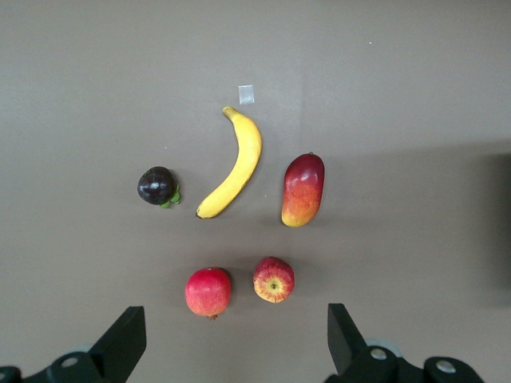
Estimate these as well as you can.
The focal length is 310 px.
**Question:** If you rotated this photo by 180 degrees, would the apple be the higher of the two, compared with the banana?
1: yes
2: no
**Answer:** 1

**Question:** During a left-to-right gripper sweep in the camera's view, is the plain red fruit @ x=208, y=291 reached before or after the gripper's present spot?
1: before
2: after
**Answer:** 1

